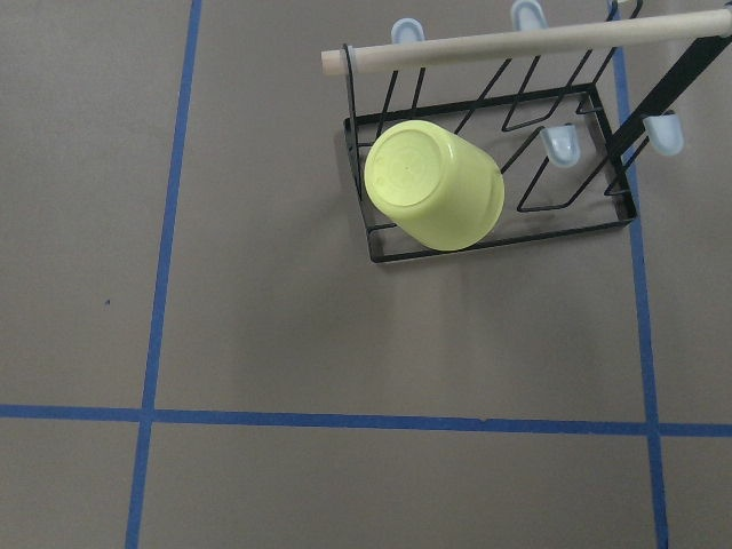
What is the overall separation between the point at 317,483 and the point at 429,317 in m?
0.16

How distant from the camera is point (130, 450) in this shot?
1.385ft

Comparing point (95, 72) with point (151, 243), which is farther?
point (95, 72)

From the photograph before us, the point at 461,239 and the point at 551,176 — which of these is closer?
the point at 461,239

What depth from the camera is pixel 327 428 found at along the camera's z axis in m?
0.42

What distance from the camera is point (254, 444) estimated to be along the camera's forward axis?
0.42 meters

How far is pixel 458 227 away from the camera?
0.33 meters

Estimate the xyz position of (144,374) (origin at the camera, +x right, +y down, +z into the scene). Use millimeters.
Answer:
(-181, 80, 435)

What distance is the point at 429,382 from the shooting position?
1.411 feet

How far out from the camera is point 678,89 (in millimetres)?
356

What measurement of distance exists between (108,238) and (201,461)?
0.679 feet

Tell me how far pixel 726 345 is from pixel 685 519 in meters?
0.14

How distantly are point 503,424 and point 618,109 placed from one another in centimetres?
30.1

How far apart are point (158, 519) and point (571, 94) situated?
50.3cm

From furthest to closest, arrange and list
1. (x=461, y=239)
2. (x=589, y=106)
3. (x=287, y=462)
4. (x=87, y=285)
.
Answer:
(x=589, y=106) → (x=87, y=285) → (x=287, y=462) → (x=461, y=239)

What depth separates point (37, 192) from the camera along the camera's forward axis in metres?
0.47

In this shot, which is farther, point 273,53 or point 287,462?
point 273,53

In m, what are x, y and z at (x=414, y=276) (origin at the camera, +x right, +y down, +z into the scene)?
(0.041, -0.001, 0.449)

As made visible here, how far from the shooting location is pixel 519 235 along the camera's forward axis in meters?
0.46

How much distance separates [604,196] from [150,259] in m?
0.40

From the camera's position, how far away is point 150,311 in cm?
44.7

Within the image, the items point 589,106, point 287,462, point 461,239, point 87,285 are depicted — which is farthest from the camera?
point 589,106

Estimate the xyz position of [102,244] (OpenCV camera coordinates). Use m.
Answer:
(-0.228, -0.028, 0.460)
